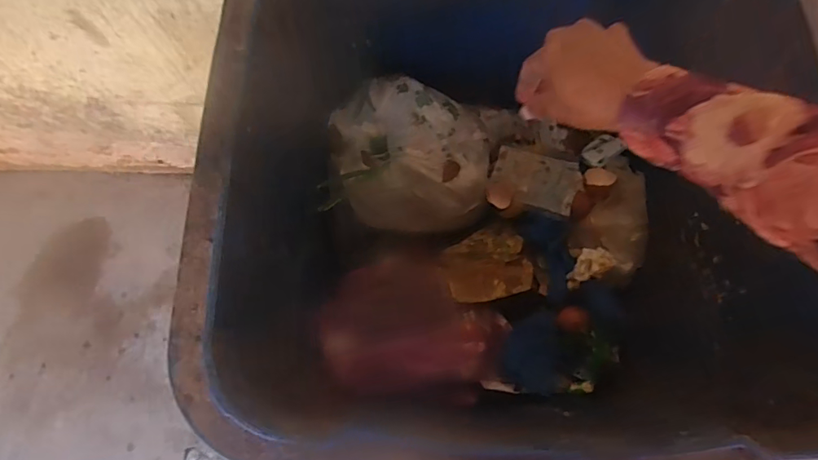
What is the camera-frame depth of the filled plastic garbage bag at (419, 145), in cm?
76.7
